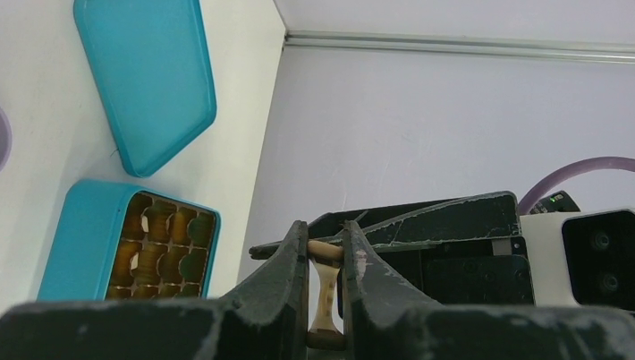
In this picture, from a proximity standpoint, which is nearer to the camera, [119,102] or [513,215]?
[513,215]

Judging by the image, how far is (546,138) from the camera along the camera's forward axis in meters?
0.755

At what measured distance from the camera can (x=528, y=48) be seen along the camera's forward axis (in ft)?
2.590

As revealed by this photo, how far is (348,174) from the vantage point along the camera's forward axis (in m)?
0.811

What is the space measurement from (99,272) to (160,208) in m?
0.100

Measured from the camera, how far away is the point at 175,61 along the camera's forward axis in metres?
0.463

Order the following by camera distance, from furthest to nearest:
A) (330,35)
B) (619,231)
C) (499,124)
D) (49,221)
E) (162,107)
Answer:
(330,35), (499,124), (162,107), (49,221), (619,231)

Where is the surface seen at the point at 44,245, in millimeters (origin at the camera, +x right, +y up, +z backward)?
(-225, -54, -324)

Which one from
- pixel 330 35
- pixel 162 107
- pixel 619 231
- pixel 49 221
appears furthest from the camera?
pixel 330 35

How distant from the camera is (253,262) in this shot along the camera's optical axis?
0.790 m

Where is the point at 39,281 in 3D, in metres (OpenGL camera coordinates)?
(-0.228, -0.084, -0.323)

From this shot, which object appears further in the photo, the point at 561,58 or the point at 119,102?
the point at 561,58

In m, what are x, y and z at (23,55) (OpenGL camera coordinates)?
(-0.216, 0.092, -0.290)

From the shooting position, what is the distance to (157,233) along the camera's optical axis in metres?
0.412

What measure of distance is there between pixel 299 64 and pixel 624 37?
663 mm

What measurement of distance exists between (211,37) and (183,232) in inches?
10.77

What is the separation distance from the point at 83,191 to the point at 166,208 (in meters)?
0.086

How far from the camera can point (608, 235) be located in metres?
0.164

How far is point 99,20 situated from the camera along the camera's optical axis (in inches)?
13.76

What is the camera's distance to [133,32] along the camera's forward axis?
0.392 metres

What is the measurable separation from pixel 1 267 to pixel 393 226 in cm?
29.5

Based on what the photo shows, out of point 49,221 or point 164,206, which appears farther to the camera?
point 164,206

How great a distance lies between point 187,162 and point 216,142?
8.3 centimetres
